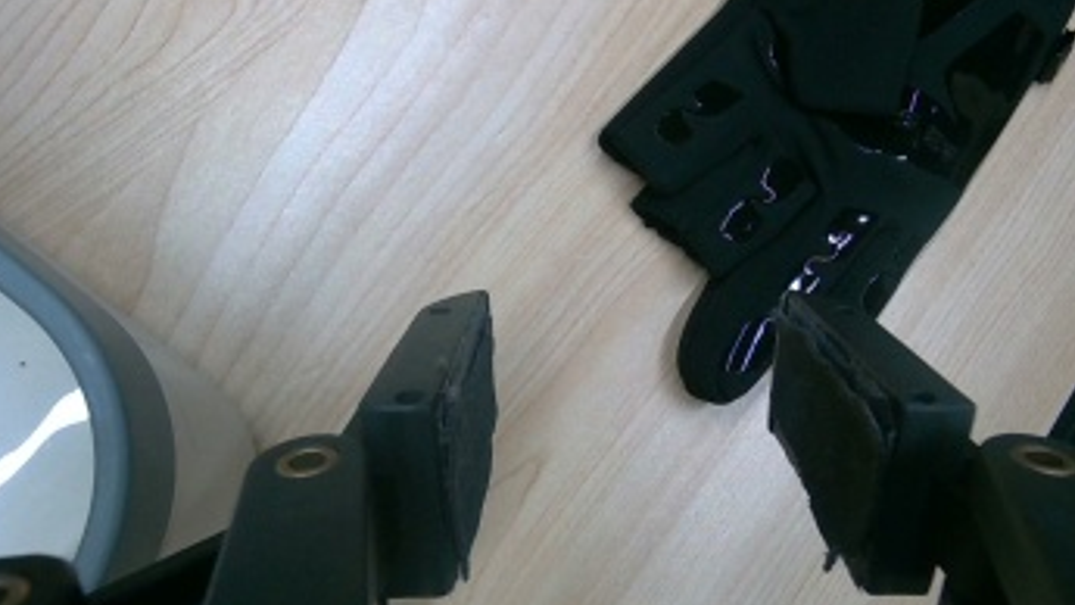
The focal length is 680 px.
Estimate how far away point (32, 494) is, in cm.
16.8
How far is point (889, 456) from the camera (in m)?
0.078
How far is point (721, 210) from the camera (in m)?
0.196
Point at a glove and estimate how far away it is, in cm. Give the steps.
Position in the image: (805, 135)
Opposite edges: (712, 23), (931, 232)
Apparent size = sqrt((931 - 712)^2 + (232 - 23)^2) = 303 px
Real size: about 9.3 cm
Depth = focal length * real size / apparent size = 680 * 9.3 / 303 = 20.9 cm
